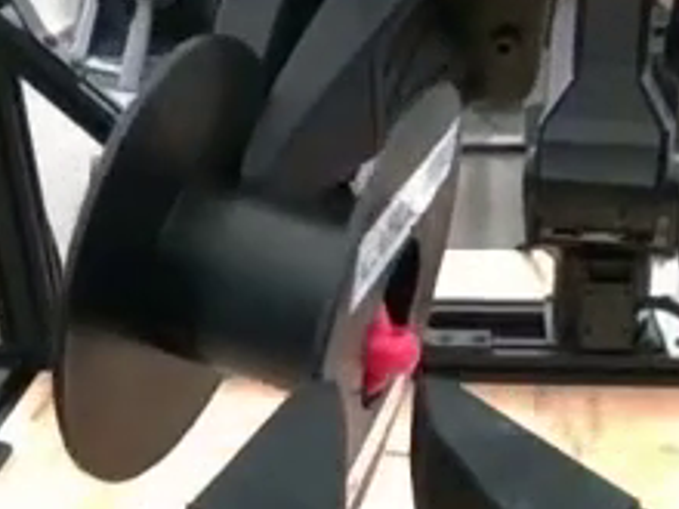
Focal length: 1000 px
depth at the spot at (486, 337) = 0.623 metres
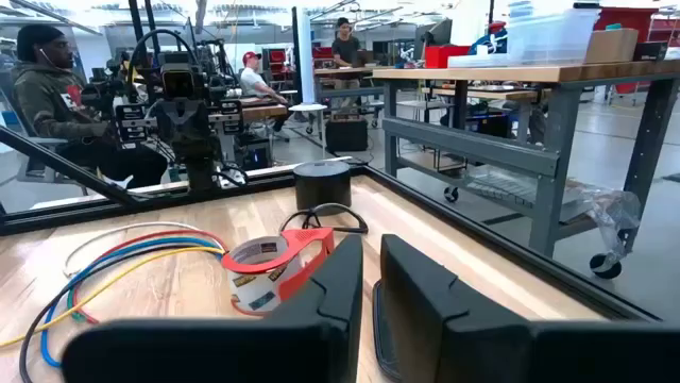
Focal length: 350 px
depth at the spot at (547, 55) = 1.169 metres
